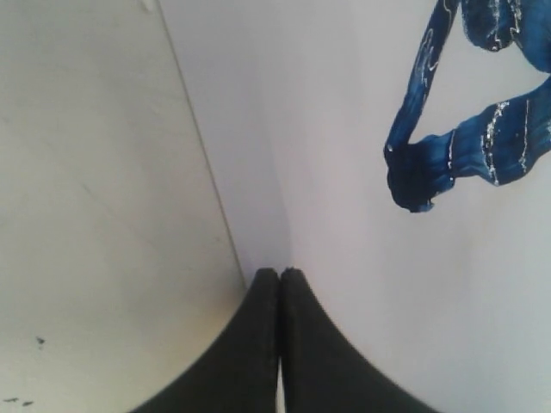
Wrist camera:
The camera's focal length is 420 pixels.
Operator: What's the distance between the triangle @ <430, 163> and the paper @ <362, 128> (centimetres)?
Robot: Best guess: 3.3 centimetres.
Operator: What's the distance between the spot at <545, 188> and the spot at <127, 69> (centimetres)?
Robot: Best guess: 17.5 centimetres.
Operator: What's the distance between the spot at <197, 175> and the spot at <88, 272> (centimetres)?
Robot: Best guess: 3.6 centimetres.
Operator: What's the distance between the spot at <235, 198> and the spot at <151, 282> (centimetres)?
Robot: Best guess: 3.2 centimetres.
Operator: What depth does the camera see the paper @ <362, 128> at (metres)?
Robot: Around 0.137 metres.
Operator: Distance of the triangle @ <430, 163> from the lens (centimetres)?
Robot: 15.2 centimetres.
